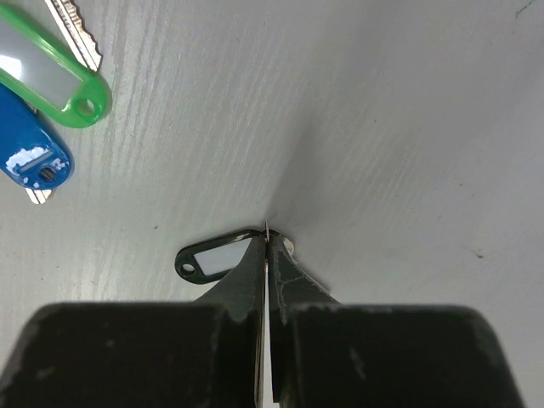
Query: Measure how far the point at (165, 216) and the black key tag near (208, 257) are from each other.
A: 58 millimetres B: 29 millimetres
Result: B: 29 millimetres
Query: What's the camera's distance to the point at (133, 258)?
A: 72 millimetres B: 33 millimetres C: 156 millimetres
Result: C: 156 millimetres
Query: Any idea how far the point at (133, 258) is from the point at (77, 164)?
A: 22 millimetres B: 49 millimetres
Result: B: 49 millimetres
